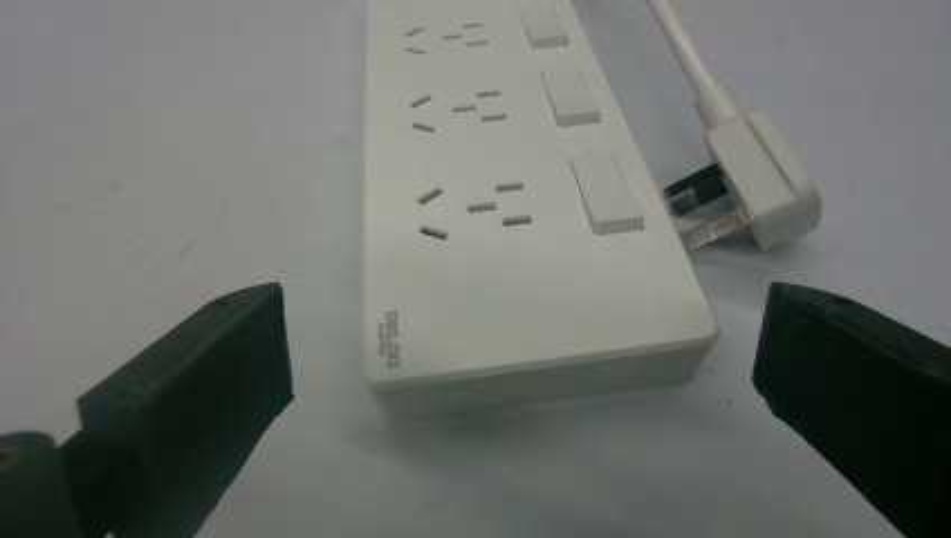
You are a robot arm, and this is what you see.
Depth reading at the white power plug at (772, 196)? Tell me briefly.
It's 13.0 cm away.

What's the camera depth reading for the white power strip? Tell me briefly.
Roughly 13.3 cm.

